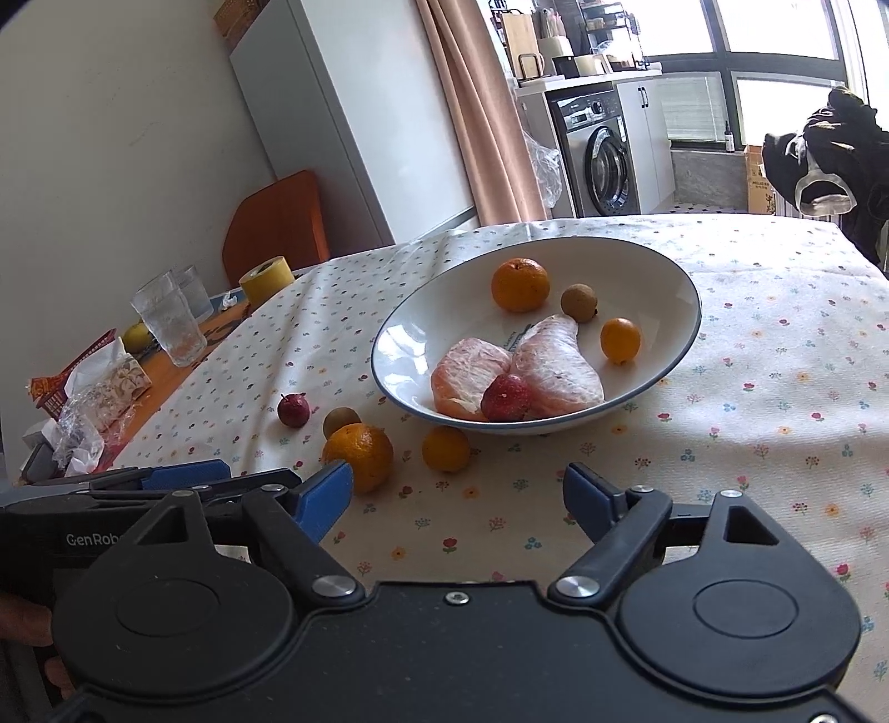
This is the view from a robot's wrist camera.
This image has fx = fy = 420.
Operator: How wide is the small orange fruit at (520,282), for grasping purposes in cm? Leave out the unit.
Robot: 4.2
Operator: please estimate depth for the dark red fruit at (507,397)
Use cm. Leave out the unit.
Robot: 19.0
